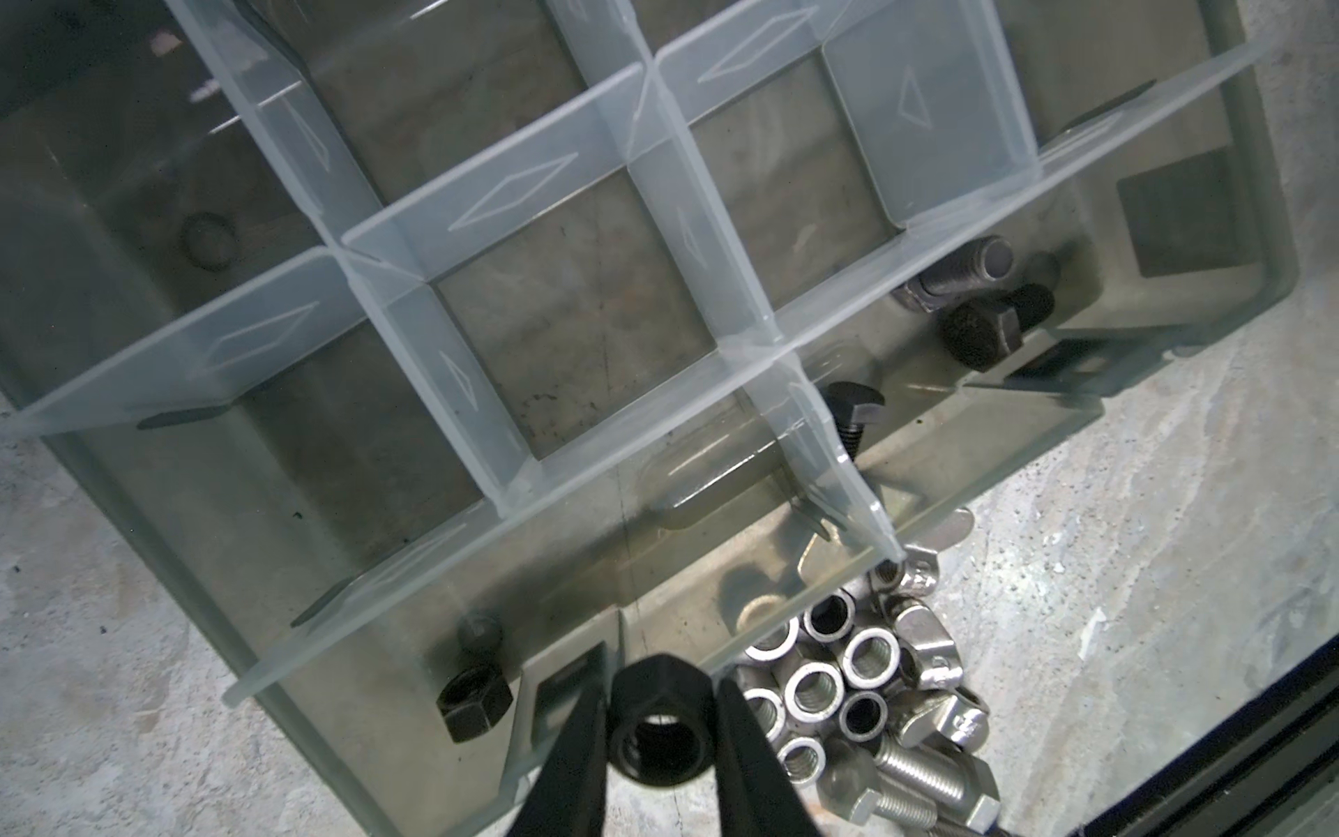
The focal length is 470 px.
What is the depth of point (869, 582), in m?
0.186
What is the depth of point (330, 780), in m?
0.118
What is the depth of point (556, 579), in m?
0.167
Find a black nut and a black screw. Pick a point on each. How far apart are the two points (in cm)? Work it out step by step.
Black nut: at (471, 702), depth ≈ 14.7 cm
Black screw: at (853, 399), depth ≈ 15.1 cm
Offset in the image plane ≈ 15.0 cm
Depth offset = 15.1 - 14.7 = 0.4 cm
Total distance = √(offset in the image plane² + depth offset²) = √(15.0² + 0.4²) = 15.0 cm
